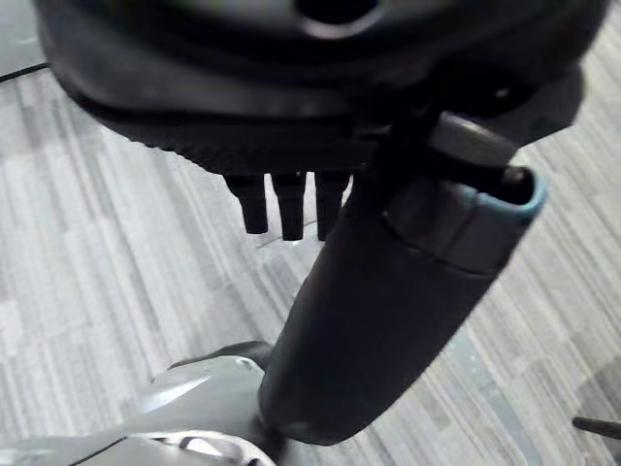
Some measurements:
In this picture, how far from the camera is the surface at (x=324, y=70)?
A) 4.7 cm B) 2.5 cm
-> A) 4.7 cm
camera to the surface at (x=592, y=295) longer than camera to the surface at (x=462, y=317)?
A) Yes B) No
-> A) Yes
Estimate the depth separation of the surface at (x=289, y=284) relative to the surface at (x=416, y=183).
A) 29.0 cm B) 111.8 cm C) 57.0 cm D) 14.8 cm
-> C) 57.0 cm
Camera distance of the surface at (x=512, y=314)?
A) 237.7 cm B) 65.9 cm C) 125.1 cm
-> B) 65.9 cm
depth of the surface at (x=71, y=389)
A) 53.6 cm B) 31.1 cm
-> A) 53.6 cm
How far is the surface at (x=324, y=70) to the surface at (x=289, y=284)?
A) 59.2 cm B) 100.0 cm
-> A) 59.2 cm
